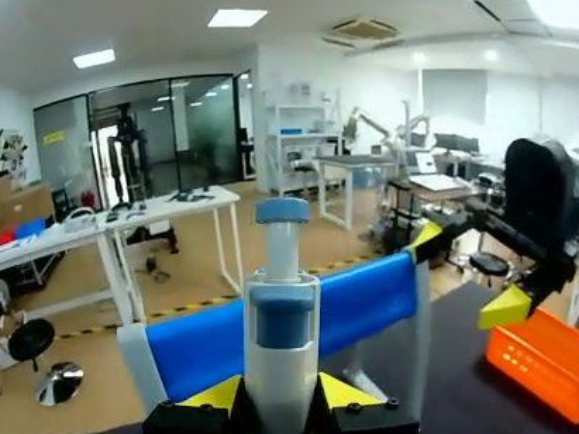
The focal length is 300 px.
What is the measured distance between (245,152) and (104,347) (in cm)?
490.3

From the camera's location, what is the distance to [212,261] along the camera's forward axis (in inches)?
103.44

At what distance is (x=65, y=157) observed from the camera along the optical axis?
4.256 meters

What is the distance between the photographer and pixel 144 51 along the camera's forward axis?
147.12 inches

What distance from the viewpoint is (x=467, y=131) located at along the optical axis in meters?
4.858

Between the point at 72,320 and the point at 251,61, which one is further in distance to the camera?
the point at 251,61

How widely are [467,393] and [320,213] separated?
11.435 feet

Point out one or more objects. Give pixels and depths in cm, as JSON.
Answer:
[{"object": "pipette", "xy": [281, 321], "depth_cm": 9.5}]

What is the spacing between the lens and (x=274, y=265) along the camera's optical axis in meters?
0.105

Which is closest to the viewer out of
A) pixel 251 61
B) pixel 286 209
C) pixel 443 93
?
pixel 286 209

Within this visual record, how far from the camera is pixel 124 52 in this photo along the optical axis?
3529 millimetres

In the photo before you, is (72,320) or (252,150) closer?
(72,320)

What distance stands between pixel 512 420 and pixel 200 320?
51.0 centimetres

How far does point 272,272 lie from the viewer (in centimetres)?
10.4

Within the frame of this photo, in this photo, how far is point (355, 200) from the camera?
4378mm

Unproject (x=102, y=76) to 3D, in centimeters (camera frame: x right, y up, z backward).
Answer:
(-331.1, 272.9, -425.0)

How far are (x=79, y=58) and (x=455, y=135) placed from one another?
640.0cm

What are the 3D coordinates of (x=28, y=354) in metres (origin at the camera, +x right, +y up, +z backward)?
(-1.284, -0.606, -0.925)
